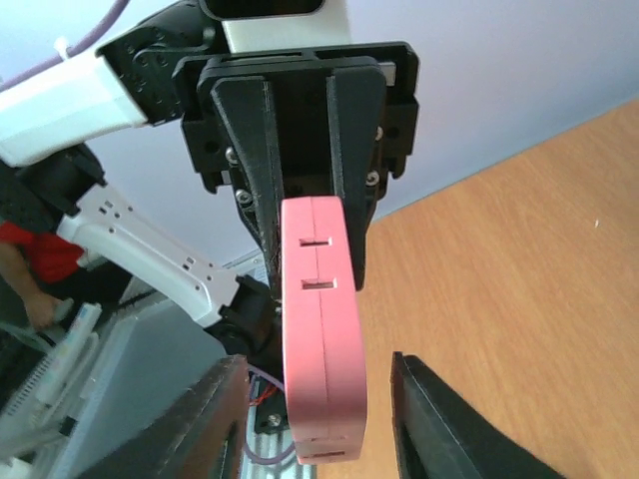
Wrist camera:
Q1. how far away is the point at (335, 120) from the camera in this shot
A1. approx. 14 centimetres

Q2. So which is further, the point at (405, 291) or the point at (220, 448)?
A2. the point at (405, 291)

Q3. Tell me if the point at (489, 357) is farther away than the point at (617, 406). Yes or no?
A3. yes

